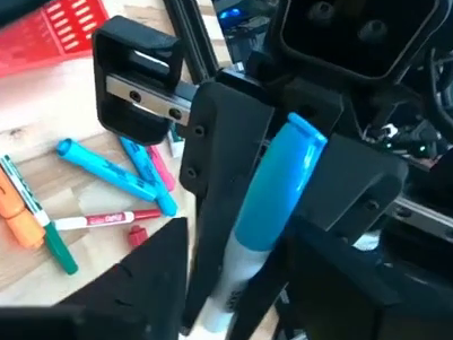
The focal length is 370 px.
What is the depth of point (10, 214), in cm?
25.6
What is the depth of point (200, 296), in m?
0.108
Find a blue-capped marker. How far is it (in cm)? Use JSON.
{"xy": [289, 160], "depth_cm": 8.7}
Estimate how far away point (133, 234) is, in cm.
36.2
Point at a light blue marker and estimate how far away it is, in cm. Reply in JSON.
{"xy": [139, 156], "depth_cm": 38.8}
